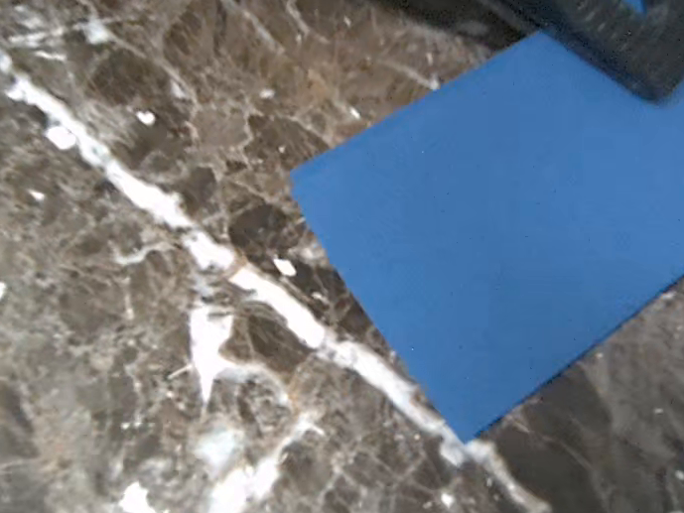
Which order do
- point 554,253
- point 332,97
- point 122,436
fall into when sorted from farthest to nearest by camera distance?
point 332,97, point 554,253, point 122,436

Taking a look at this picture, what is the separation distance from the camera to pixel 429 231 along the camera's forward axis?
0.143 metres

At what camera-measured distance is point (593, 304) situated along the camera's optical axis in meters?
0.139

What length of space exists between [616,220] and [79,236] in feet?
0.384

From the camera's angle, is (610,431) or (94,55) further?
(94,55)

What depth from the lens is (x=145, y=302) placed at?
0.453 feet

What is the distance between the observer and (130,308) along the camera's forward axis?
137mm

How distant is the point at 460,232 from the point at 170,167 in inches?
2.71

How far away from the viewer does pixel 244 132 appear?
0.540 ft

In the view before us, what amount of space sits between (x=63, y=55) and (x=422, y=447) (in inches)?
5.28

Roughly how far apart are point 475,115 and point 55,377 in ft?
0.338

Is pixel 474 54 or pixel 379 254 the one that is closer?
pixel 379 254

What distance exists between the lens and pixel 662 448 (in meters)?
0.126

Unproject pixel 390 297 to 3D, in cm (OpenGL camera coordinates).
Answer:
(0.9, -0.8, -13.8)

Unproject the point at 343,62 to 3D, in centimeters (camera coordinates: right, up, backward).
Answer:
(0.0, 4.7, -17.8)

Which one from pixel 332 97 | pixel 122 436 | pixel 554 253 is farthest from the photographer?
pixel 332 97

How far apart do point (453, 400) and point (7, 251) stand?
0.331ft

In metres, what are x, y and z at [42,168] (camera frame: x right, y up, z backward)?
(-0.073, 0.020, -0.157)

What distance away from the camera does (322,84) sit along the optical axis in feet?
0.571

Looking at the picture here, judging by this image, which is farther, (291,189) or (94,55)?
(94,55)

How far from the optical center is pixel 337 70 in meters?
0.177

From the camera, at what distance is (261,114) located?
0.551 feet

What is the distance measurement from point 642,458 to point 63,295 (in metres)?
0.118
